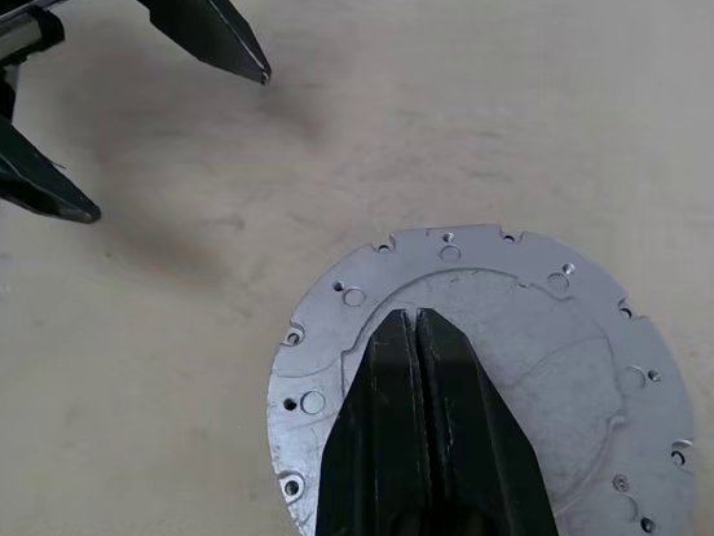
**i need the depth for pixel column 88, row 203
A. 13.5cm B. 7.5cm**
A

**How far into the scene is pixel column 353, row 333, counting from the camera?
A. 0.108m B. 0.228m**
A

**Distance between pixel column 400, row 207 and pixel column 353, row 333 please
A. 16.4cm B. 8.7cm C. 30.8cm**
B

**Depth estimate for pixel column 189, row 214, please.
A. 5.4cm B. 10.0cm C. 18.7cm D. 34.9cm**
C

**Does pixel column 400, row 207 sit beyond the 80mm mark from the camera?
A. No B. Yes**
B

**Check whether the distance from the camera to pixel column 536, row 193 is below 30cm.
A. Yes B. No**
A

